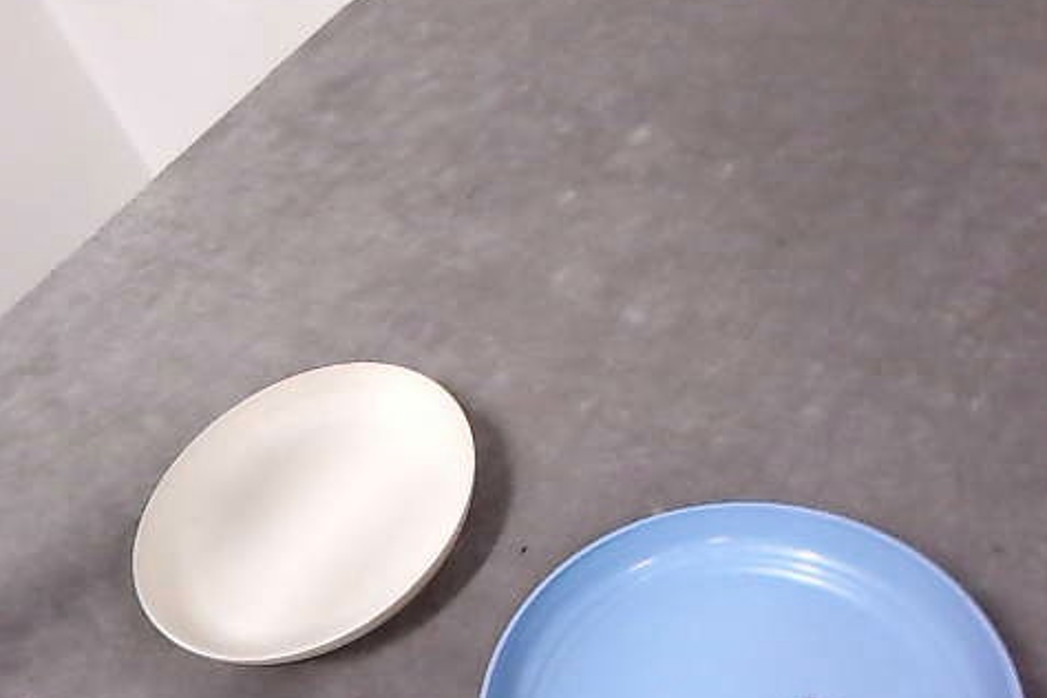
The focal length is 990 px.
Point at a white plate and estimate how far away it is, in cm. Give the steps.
Position in the image: (305, 513)
Edge pixels: (179, 643), (438, 384)
Size in pixels = √((438 − 179)² + (643 − 384)²) = 366 px
Physical size ≈ 19.5 cm
Distance from the camera = focal length × physical size ÷ size in pixels = 990 × 19.5 ÷ 366 = 52.7 cm
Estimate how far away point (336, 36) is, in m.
0.935
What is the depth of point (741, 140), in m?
0.631
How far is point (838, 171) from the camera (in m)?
0.582
